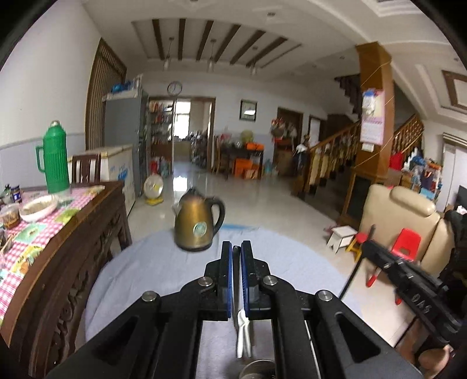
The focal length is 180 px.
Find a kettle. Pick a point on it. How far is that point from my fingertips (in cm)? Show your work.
Where the fingertips would meet: pixel (232, 246), depth ≈ 13.1 cm
Kettle: pixel (195, 228), depth ≈ 64.7 cm
Forward = object depth − fingertip depth = 64.7 − 13.1 = 51.6 cm
Right of the fingertips ≈ -13.8 cm
Down from the fingertips ≈ 7.1 cm
Straight-line distance = √(forward² + right² + down²) = √(51.6² + (-13.8)² + 7.1²) = 53.9 cm
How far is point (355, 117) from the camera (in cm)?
398.3
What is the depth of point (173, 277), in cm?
53.1
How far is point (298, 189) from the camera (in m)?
3.41
